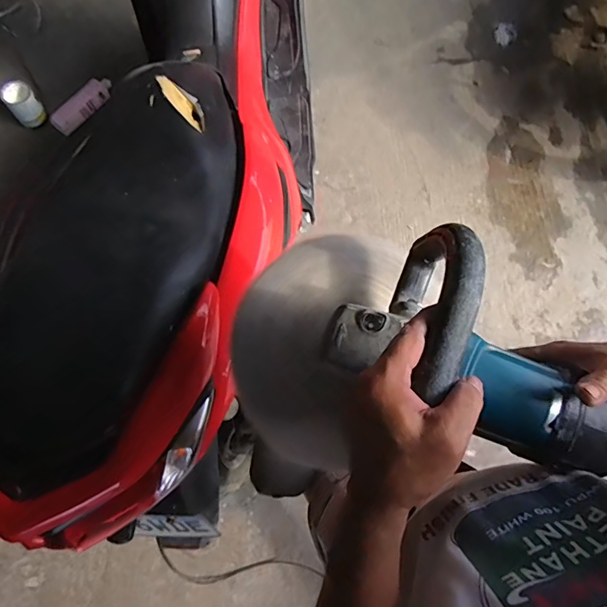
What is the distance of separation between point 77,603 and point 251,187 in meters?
1.181

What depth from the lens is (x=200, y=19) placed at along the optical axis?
1060 mm

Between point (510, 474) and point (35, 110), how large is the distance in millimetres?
1762

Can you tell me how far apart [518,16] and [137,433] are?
2055 millimetres

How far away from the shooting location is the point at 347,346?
0.403 m

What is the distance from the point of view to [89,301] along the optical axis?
580 mm

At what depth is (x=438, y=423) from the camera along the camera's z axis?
0.288 m

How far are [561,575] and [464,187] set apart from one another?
149.3 centimetres

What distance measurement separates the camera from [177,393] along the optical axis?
23.05 inches

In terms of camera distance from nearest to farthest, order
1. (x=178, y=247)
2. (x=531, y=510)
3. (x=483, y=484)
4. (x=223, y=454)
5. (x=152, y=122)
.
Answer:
(x=531, y=510) → (x=483, y=484) → (x=178, y=247) → (x=152, y=122) → (x=223, y=454)

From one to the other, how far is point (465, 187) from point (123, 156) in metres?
1.229

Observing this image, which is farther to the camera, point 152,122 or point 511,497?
point 152,122

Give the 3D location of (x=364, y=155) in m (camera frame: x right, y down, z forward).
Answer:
(0.218, -0.532, 1.591)

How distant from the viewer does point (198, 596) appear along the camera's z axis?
1.196 m

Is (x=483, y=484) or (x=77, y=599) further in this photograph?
(x=77, y=599)

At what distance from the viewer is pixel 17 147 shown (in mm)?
1540

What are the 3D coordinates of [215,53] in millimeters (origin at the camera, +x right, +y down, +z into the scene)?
(-209, -598, 1058)

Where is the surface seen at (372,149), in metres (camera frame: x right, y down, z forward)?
(0.248, -0.556, 1.599)

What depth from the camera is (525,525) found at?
1.097ft

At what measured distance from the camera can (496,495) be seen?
1.248ft

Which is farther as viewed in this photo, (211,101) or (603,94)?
(603,94)

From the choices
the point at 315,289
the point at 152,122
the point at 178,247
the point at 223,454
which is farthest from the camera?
the point at 223,454

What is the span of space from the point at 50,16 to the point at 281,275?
1829mm
